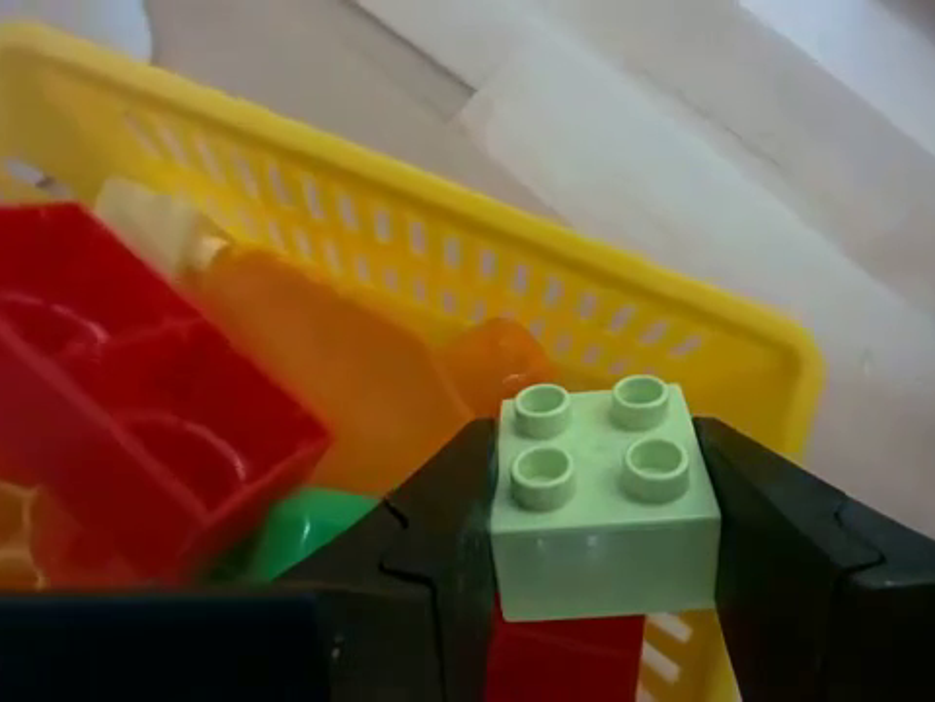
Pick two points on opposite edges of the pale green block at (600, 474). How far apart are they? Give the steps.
True size ≈ 3.5 cm
Endpoints: (594, 390), (612, 615)
Size in the image = √((612 − 594)² + (615 − 390)²) = 226 px
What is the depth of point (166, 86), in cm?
11.3
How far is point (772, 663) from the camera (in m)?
0.074
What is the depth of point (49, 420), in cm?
9.2
